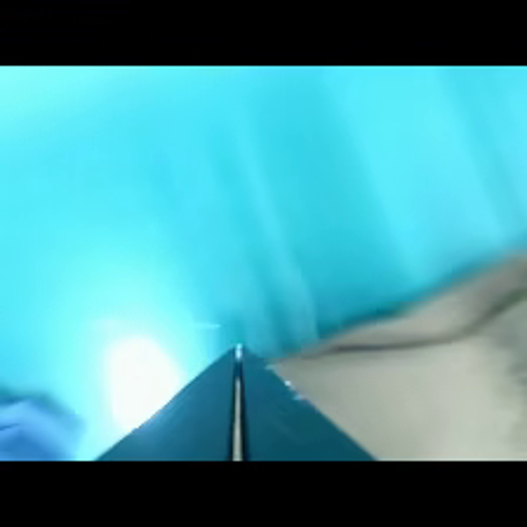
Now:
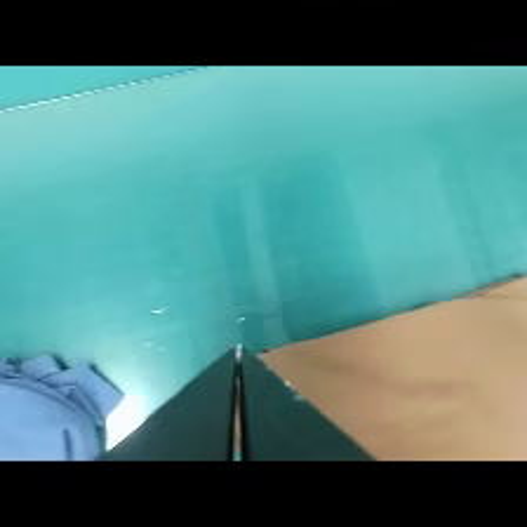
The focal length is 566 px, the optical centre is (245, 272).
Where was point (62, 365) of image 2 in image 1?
out of view
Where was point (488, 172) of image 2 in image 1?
[496, 107]
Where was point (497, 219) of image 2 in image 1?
[510, 168]
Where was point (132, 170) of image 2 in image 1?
[42, 148]
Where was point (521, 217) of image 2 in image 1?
out of view
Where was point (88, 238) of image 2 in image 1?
out of view
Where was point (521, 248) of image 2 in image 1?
out of view
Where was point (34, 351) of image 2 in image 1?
out of view
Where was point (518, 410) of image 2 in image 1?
out of view
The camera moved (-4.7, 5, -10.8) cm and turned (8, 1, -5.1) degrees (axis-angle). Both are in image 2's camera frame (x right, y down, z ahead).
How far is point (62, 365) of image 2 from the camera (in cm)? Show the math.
Same point in image 1: out of view, so can't triangulate
Depth by eye ≈ 49.0 cm
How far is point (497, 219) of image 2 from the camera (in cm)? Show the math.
Same point in image 1: (510, 168)
Lens distortion: small
Without the rotation = (510, 168) rotated by (-8, -1, 5.1) degrees = (499, 271)
Disparity in y = 271 - 219 = 52 px
Pixels from centre = 271 - 272 = -1 px
Depth = (focal length · move down - pixels from centre · move ahead) / disparity = (566 · 5 - (-1) · (-10.8)) / 52 = (2830 - 10.8) / 52 = 2819.2 / 52 = 54.2 cm
